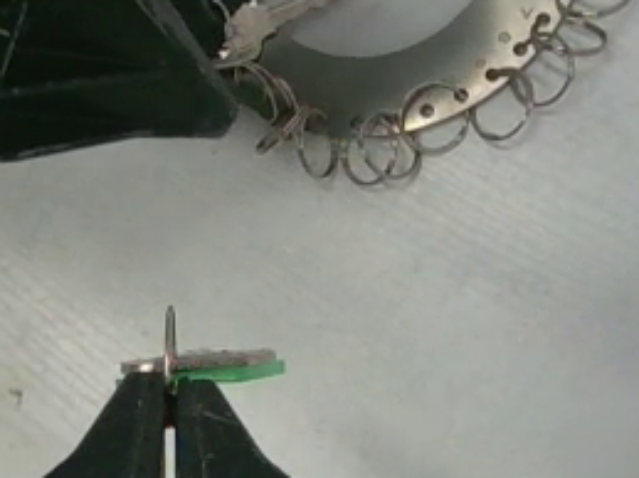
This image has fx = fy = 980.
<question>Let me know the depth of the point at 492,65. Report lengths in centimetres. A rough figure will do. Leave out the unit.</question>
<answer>32</answer>
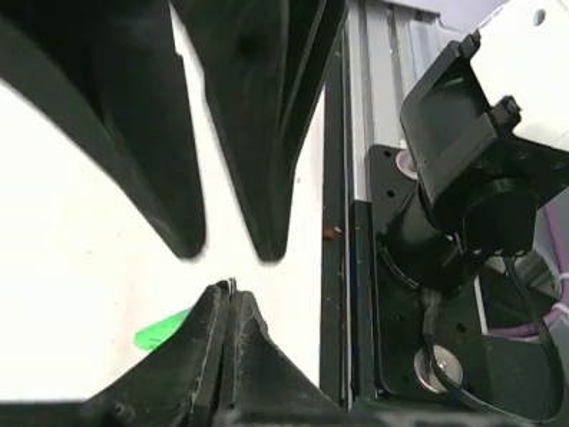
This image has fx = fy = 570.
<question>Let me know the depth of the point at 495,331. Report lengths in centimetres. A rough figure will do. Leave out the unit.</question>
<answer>37</answer>
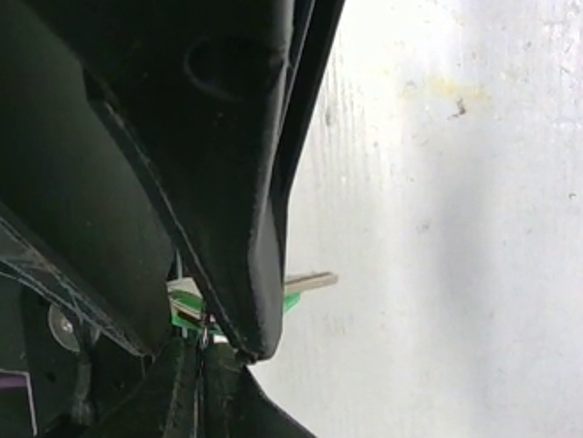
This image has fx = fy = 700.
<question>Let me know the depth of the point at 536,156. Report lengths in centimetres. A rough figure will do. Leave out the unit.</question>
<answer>26</answer>
